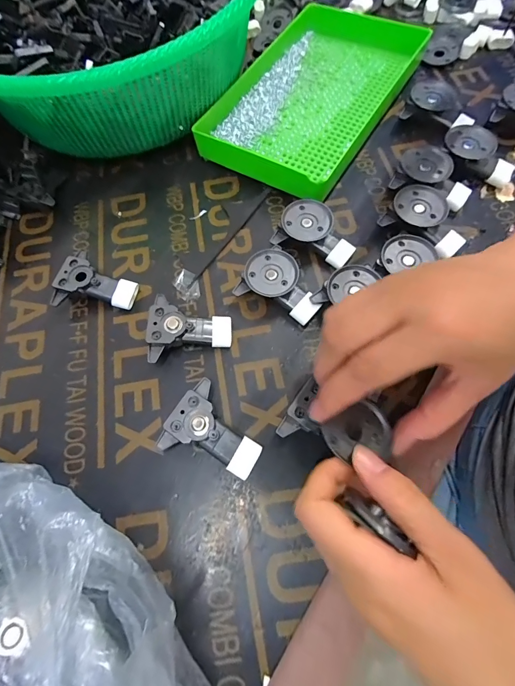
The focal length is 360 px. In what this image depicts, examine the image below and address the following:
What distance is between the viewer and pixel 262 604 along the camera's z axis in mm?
238

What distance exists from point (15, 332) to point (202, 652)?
27.7 centimetres

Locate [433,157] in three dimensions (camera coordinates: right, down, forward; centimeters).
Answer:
(15.5, -17.0, 32.5)

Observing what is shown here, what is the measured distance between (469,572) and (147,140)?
397 millimetres

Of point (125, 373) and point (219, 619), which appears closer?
point (219, 619)

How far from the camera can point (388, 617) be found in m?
0.17

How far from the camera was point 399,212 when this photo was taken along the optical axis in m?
0.31

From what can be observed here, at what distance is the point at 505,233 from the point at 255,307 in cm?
23.1

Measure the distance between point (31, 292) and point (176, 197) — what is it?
0.17 metres

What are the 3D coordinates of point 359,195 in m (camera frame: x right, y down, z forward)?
(0.096, -0.147, 0.349)

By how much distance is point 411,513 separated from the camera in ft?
0.61

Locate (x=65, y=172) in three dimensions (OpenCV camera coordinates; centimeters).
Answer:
(-21.2, -18.9, 36.1)

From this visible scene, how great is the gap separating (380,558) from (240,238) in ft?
0.86

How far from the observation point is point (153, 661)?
19.0 centimetres

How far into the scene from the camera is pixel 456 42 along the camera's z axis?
16.48 inches

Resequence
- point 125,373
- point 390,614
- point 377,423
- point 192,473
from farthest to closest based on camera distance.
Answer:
point 125,373
point 192,473
point 377,423
point 390,614

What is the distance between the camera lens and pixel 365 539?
183 millimetres

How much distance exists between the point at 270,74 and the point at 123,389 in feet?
1.25

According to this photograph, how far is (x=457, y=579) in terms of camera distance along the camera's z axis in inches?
6.76

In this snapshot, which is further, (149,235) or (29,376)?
(149,235)

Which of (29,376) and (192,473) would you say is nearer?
(192,473)

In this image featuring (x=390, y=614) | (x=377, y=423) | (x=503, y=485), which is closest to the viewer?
(x=390, y=614)

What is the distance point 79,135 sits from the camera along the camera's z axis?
1.029ft
